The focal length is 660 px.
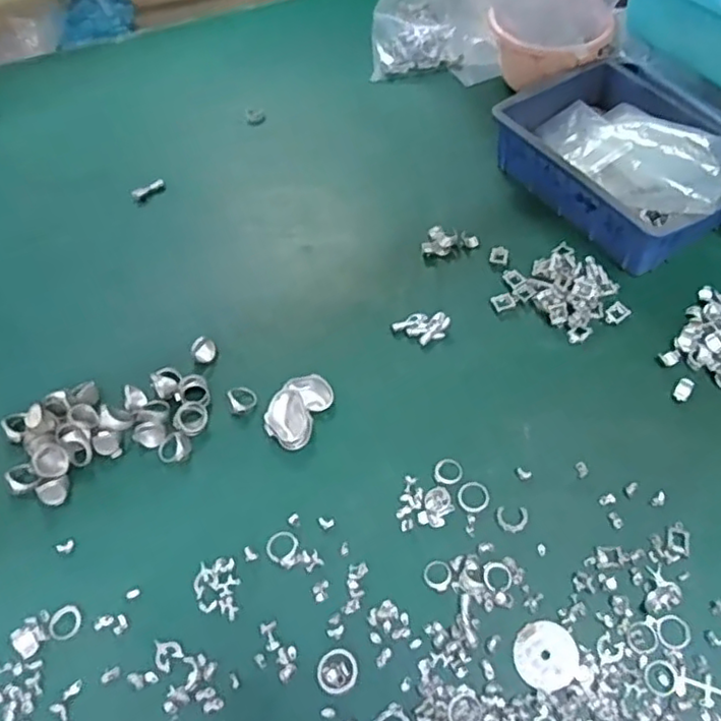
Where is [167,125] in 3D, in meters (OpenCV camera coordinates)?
(-0.228, -0.283, 0.804)

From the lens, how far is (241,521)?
517 millimetres

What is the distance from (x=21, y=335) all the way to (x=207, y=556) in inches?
11.76

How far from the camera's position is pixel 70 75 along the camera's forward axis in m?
0.88

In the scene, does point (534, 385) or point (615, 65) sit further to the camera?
point (615, 65)

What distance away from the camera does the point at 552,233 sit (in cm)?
65.8

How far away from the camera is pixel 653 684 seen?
1.399ft

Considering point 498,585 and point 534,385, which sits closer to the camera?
point 498,585

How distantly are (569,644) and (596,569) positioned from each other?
56 mm

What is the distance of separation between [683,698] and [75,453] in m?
0.48

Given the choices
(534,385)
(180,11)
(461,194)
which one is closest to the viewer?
(534,385)

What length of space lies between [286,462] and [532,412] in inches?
8.25

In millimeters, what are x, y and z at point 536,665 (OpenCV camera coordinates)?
(119, 205, 440)

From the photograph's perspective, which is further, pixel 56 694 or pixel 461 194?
pixel 461 194

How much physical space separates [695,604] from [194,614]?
353 mm

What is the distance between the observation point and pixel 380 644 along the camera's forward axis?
461 millimetres

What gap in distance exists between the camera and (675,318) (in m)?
0.59

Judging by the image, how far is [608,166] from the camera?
0.64 metres

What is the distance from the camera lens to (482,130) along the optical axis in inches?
29.57

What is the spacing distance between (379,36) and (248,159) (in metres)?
0.27

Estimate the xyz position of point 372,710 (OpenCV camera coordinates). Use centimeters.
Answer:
(1.0, 22.6, 43.7)

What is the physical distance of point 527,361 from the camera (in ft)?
1.91

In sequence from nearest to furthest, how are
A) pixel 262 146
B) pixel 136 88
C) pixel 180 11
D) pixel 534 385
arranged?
1. pixel 534 385
2. pixel 262 146
3. pixel 136 88
4. pixel 180 11
